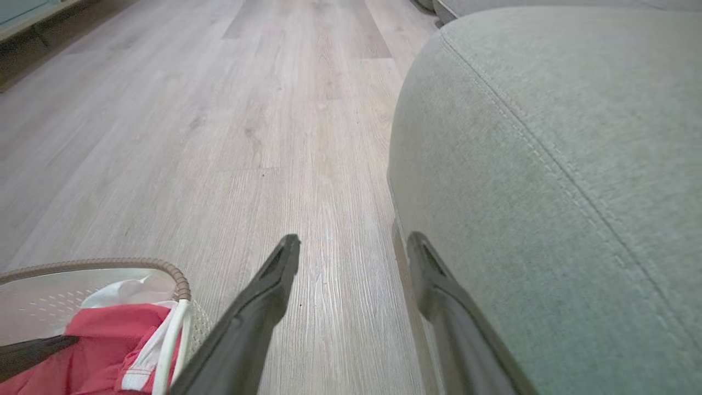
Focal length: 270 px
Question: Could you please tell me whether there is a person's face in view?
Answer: No, there isn't.

Question: Is the surface at (218, 105) further back in the scene than the surface at (88, 175)? (Y/N)
Answer: Y

Question: Depth reading at the surface at (588, 112)? No need to be exact.
Answer: 15 centimeters

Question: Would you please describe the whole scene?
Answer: The view looks along a pale wood-grain floor, with a large grey-green upholstered piece of furniture on the right. At the lower left is a light-coloured basket with red and white fabric inside. Two dark gripper fingers are open at the bottom of the view.

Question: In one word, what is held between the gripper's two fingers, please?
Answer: Nothing

Question: Given the pale wood-grain floor at (264, 142) and the spot at (548, 164), return the one farther from the camera.
Answer: the pale wood-grain floor

Question: What is the distance between the spot at (548, 164) and the pale wood-grain floor at (264, 142), measured point to point? No need to be exact.
Answer: 68 centimeters

